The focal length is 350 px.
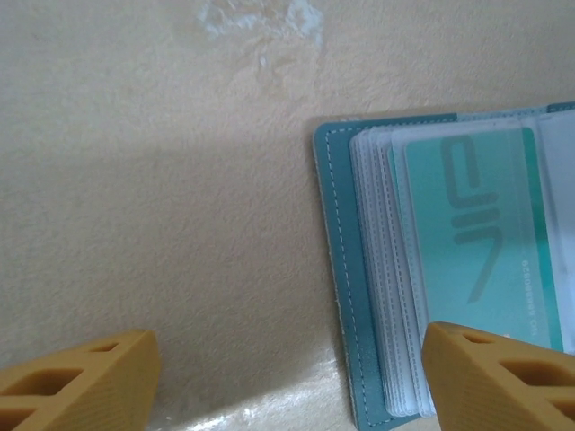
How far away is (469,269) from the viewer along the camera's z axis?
0.384ft

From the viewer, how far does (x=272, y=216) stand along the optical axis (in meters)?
0.112

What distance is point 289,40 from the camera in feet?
0.376

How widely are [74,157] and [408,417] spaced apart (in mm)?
133

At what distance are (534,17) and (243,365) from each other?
182 millimetres

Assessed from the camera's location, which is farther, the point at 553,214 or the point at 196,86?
the point at 553,214

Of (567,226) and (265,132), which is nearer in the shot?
(265,132)

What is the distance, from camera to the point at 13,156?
0.091 m

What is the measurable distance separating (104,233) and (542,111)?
0.546 feet

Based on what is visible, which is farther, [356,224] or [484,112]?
[484,112]

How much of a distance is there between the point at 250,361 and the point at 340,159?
7.0 centimetres

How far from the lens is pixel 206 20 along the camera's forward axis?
0.350 ft

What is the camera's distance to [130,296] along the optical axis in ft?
0.323

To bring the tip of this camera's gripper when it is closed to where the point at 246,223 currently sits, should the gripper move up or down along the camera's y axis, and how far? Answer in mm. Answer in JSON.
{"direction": "up", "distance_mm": 31}

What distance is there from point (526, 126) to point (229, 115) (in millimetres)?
107

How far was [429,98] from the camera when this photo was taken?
0.131 meters

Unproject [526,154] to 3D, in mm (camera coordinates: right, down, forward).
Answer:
(88, -21, 125)

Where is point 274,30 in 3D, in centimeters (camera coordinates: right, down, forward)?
(-0.3, -5.9, 11.3)

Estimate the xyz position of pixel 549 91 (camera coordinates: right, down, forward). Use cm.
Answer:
(11.6, -5.3, 15.1)

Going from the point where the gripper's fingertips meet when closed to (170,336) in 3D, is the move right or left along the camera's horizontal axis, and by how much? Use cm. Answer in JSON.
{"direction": "left", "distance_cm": 3.4}

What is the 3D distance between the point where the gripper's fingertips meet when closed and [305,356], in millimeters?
25

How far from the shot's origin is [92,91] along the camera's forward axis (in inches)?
3.80

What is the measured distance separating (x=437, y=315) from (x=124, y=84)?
12.0 cm

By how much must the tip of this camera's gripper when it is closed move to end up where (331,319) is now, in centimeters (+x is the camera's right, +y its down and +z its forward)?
(1.5, 0.1, 2.3)

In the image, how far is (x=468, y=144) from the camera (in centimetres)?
11.8
